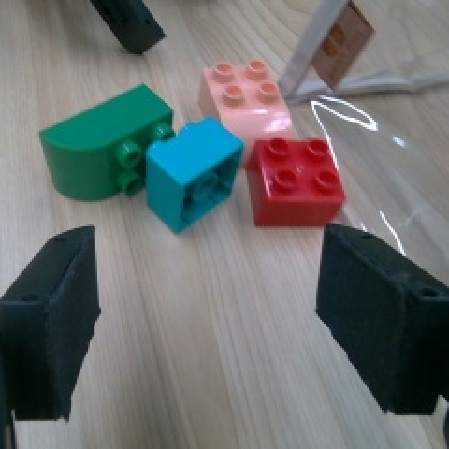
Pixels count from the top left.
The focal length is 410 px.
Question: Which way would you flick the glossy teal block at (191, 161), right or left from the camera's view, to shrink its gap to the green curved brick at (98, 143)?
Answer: left

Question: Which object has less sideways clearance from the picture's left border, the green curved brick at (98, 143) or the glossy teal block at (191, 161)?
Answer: the green curved brick

